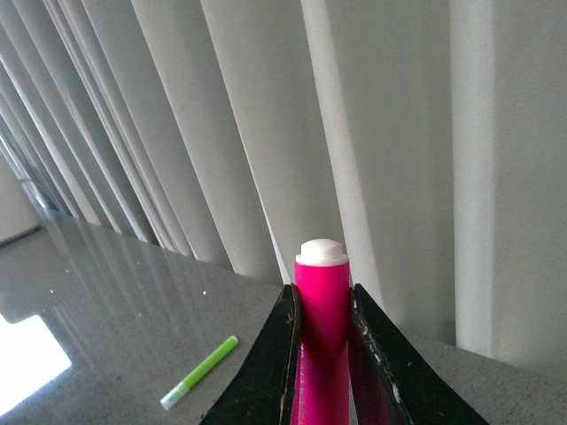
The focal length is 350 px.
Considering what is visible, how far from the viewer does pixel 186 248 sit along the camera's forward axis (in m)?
0.851

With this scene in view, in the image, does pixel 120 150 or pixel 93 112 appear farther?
pixel 93 112

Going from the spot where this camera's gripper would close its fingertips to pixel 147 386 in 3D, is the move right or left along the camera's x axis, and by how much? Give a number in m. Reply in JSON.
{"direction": "left", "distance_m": 0.209}

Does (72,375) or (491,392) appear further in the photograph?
(72,375)

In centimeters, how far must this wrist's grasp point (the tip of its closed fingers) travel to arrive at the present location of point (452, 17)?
27.5

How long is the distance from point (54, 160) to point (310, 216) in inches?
39.61

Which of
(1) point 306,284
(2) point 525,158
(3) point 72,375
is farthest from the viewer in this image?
(3) point 72,375

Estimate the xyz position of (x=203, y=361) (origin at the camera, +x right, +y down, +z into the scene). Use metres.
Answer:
(-0.121, 0.219, 0.529)

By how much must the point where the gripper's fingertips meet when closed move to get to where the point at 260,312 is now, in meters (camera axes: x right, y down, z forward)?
(-0.047, 0.141, 0.497)

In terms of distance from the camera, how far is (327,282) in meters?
0.091

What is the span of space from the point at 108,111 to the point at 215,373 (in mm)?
565

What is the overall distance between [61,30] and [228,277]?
1.914 ft

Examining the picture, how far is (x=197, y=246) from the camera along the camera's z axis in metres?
0.787

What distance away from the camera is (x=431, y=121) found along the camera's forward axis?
0.386 m

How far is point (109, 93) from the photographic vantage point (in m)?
0.659

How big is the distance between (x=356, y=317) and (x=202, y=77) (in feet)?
1.699

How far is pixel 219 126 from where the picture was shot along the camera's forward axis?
0.561m

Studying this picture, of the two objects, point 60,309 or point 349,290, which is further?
point 60,309

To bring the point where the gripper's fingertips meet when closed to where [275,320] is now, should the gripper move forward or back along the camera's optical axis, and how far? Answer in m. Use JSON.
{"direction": "back", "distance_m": 0.020}

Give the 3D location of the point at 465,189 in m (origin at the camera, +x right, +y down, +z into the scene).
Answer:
(0.173, -0.026, 0.334)

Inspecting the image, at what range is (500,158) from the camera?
0.981ft

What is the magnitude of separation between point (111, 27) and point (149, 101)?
0.127 m

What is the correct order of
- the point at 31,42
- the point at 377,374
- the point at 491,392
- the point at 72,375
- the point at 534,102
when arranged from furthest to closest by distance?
1. the point at 31,42
2. the point at 72,375
3. the point at 491,392
4. the point at 534,102
5. the point at 377,374

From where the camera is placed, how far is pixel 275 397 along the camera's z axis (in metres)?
0.060

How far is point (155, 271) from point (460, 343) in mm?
658

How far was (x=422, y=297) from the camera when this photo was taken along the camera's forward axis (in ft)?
1.692

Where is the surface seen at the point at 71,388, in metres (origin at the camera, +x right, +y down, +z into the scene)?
(-0.338, 0.273, 0.556)
